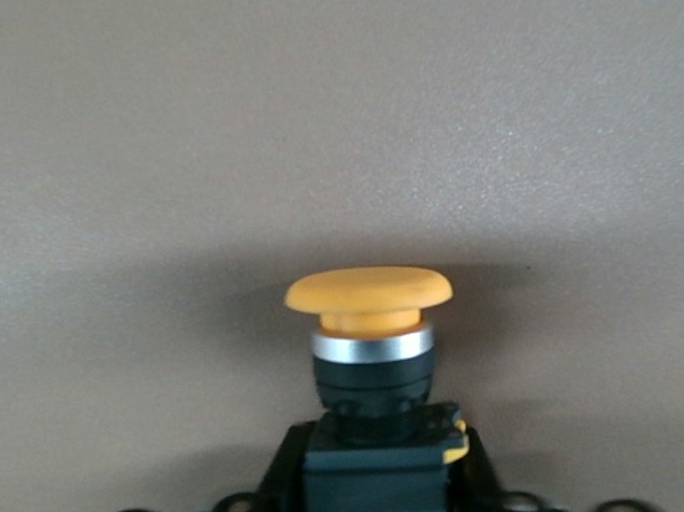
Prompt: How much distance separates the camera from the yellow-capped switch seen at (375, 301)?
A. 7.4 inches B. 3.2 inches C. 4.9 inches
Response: C

